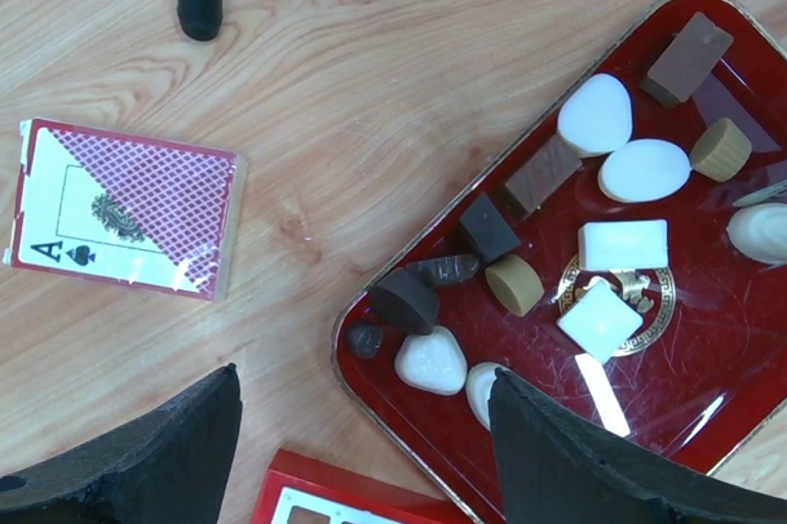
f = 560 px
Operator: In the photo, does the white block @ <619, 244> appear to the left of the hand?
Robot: Nope
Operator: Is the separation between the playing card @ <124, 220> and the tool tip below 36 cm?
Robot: Yep
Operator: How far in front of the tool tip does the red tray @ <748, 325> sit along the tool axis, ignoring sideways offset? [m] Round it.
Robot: 0.08 m
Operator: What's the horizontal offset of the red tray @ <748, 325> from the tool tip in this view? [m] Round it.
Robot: Right by 0.18 m
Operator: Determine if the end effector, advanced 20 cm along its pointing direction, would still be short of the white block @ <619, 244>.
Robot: Nope
